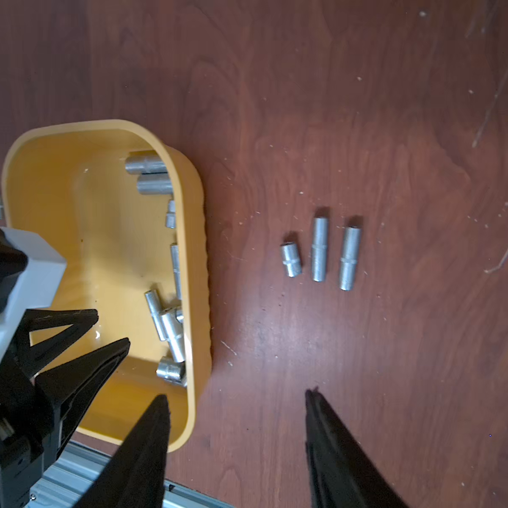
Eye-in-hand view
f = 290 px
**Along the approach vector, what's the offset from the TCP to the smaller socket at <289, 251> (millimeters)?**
137

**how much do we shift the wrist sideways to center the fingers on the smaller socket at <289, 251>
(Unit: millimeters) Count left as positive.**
-35

